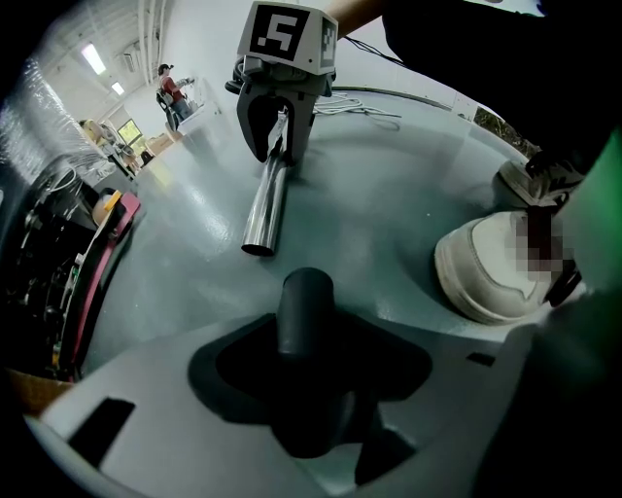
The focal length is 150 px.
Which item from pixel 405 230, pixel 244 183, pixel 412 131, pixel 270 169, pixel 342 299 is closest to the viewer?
pixel 342 299

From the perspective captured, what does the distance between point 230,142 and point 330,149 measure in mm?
362

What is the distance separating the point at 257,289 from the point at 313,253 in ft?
0.221

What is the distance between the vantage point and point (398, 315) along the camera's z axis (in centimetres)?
10.7

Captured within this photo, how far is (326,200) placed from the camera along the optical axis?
0.600 feet

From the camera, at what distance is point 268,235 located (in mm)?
141

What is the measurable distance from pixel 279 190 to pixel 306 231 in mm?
60

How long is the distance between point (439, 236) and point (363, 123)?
36.3 centimetres

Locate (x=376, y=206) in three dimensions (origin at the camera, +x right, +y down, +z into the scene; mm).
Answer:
(81, -48, 167)

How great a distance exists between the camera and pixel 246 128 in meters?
0.168

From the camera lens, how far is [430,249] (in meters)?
0.130

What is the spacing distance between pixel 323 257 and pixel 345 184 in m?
0.115

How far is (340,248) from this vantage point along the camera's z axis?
0.147 m

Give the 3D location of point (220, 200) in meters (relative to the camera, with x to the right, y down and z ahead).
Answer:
(-0.155, -0.078, 0.223)

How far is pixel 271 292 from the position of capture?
0.135 meters

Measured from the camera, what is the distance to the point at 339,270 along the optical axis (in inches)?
5.34

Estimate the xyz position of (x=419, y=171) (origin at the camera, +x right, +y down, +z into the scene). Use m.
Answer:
(0.177, -0.122, 0.191)

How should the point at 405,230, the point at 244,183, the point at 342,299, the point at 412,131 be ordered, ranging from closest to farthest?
the point at 342,299
the point at 405,230
the point at 244,183
the point at 412,131

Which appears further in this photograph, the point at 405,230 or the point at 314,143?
the point at 314,143

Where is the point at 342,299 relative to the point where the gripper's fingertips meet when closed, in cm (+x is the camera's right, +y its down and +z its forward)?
(2.0, -0.7, 1.3)

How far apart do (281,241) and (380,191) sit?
0.475ft

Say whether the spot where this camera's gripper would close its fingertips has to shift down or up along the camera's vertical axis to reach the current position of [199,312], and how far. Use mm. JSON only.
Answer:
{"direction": "down", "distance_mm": 21}

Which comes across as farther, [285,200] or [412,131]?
[412,131]

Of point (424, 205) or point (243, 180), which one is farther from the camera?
point (243, 180)

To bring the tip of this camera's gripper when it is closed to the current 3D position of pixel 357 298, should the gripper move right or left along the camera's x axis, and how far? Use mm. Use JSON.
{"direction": "right", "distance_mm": 33}

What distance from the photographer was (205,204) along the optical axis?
22.7 cm

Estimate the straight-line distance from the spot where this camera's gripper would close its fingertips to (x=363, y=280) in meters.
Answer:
0.050
